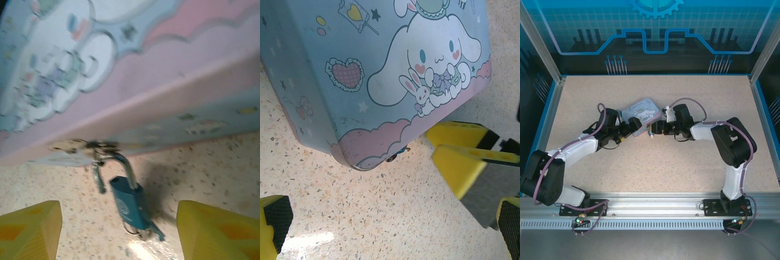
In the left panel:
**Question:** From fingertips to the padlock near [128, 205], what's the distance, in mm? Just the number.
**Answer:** 25

